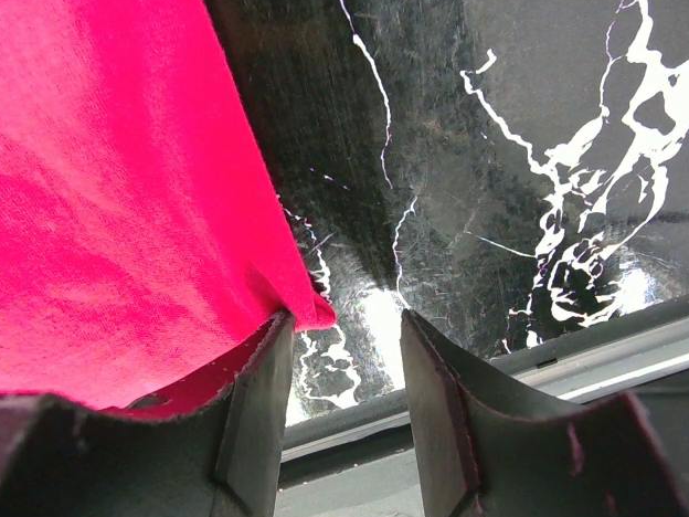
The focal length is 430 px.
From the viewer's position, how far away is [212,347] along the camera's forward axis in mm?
143

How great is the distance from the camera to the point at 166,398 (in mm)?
76

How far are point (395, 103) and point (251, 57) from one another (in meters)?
0.040

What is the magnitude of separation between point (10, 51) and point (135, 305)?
0.228 feet

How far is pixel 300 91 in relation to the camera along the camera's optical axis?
0.378 ft

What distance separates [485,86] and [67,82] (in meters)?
0.105

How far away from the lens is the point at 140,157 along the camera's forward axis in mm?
108

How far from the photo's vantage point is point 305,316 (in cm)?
14.9

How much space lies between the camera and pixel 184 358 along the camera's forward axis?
141 mm

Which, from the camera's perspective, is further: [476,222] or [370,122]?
[476,222]

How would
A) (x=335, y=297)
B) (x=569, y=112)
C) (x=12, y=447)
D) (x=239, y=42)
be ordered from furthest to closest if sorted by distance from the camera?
(x=335, y=297) → (x=569, y=112) → (x=239, y=42) → (x=12, y=447)

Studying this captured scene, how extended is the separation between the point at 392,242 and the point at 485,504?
0.299 feet

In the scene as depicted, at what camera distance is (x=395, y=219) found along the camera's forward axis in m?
0.141

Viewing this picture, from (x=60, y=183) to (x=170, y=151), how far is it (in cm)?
2.8

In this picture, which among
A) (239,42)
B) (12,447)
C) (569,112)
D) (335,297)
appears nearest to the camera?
(12,447)

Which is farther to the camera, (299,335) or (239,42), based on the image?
(299,335)

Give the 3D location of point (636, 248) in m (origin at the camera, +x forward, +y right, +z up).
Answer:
(0.165, 0.113, 0.004)

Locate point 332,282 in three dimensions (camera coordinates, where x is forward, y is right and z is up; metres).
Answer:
(0.150, -0.004, -0.008)

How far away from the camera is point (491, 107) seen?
12.6cm

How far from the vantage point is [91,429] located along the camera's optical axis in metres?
0.041

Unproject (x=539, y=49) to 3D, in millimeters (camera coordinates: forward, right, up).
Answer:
(119, 54, 58)

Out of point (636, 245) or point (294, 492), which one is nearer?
point (636, 245)

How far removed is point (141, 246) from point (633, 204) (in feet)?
0.541
